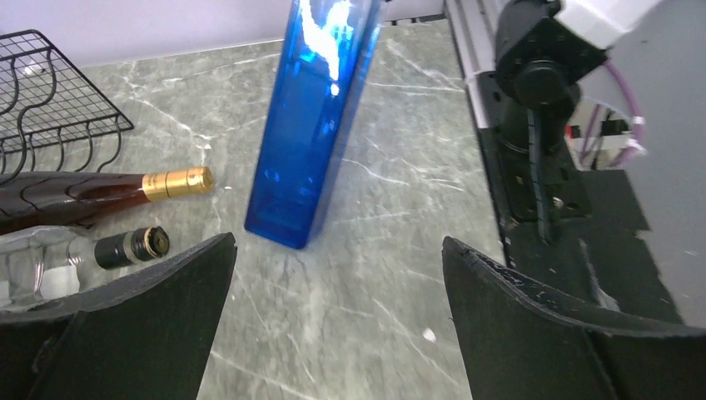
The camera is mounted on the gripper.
[request] Should the robot shift its gripper right or left to make more space between the gripper and the gold-capped bottle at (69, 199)?
[reply] Right
[request] Is the straight-line separation between the gold cap at (165, 185) and the gripper's fingertips at most 500mm? Answer yes or no.
[reply] Yes
